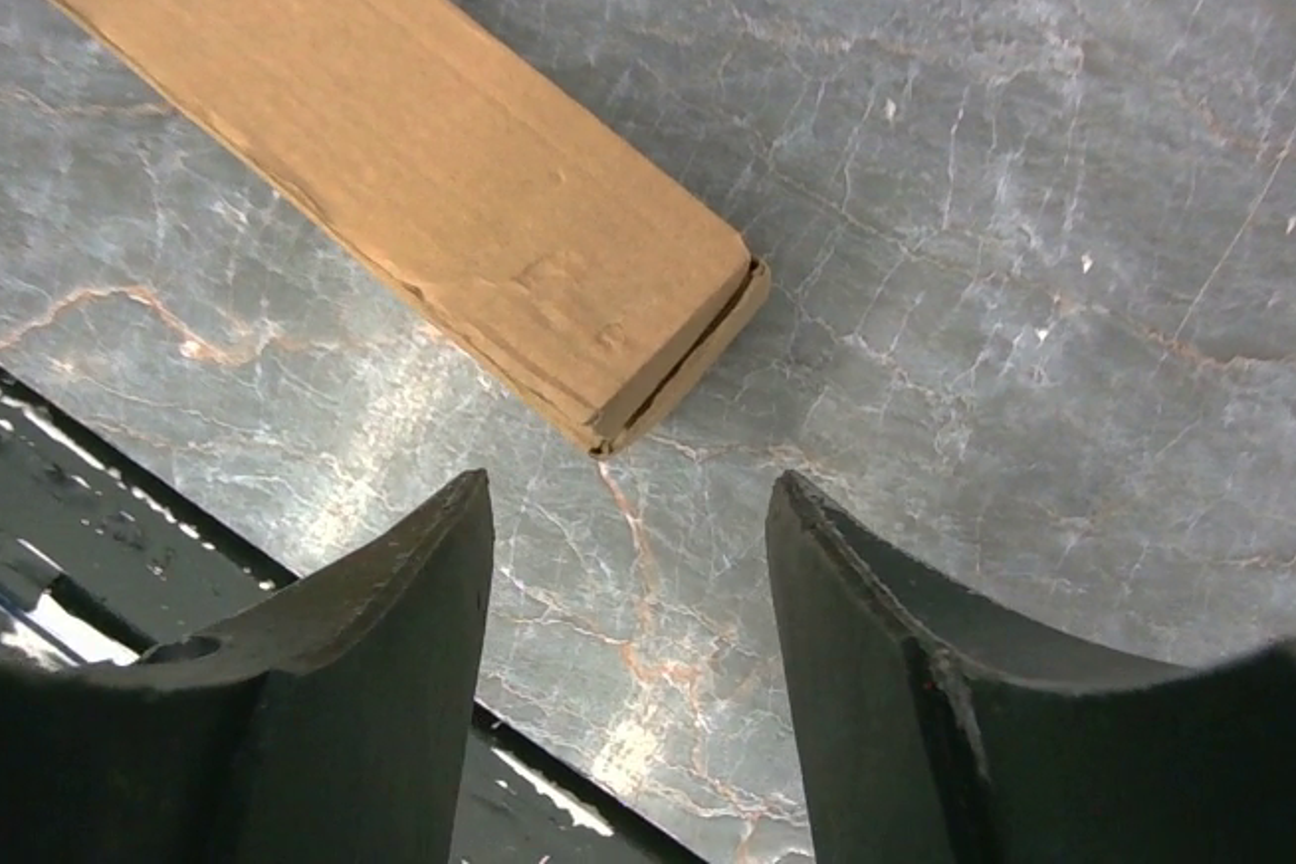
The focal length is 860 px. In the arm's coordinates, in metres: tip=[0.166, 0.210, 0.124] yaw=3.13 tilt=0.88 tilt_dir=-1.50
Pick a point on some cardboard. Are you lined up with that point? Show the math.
Cardboard: pixel (470, 181)
Going straight down, the gripper lands at: (674, 442)
Error right in the picture ≈ -0.031 m
Error up in the picture ≈ 0.057 m
Picture right, in the arm's axes = (cos(yaw), sin(yaw)) = (cos(3.13), sin(3.13)) = (-1.000, 0.012)
Picture up, in the arm's axes = (-sin(yaw), cos(yaw)) = (-0.012, -1.000)
Move = error right × picture right + error up × picture up = -0.031 × (-1.000, 0.012) + 0.057 × (-0.012, -1.000) = (0.030, -0.057) m
Goal = tip + move = (0.166, 0.210) + (0.030, -0.057) = (0.196, 0.153) m
Length of the move = √(0.030² + (-0.057)²) = 0.064 m
Lined up (within 0.02 m)? 0.064 ≥ 0.02, so no
